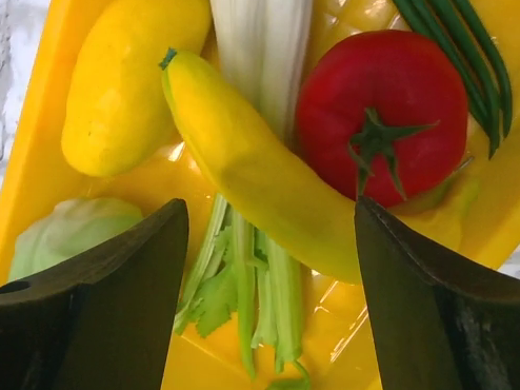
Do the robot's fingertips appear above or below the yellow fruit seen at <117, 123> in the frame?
Below.
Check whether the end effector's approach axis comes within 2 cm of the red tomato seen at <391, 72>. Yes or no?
No.
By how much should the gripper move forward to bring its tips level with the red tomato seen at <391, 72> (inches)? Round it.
2 in.
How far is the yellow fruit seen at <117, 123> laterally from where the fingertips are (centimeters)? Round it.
Left 8 cm.
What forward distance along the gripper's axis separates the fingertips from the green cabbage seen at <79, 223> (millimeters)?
38 mm.
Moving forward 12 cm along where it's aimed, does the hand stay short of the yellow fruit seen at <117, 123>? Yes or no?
No.
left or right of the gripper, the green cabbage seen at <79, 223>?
Left.
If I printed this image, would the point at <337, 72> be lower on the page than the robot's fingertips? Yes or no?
No.
